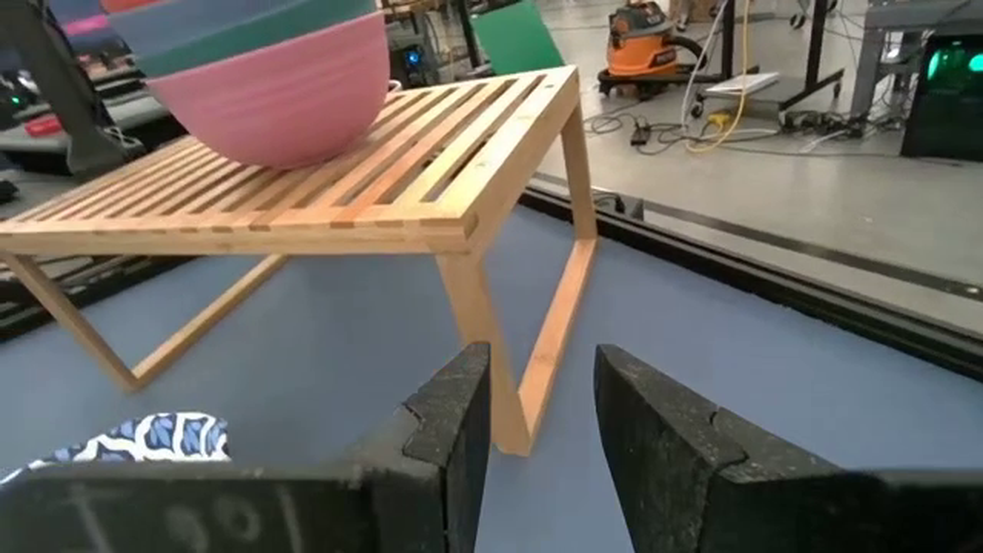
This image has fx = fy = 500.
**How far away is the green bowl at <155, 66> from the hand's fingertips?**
287 mm.

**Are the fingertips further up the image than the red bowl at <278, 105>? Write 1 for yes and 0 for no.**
0.

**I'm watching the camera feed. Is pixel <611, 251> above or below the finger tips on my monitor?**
Above.

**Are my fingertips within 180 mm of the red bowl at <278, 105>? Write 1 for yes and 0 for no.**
0

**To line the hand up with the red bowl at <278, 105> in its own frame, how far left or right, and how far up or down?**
133 mm left, 49 mm up.

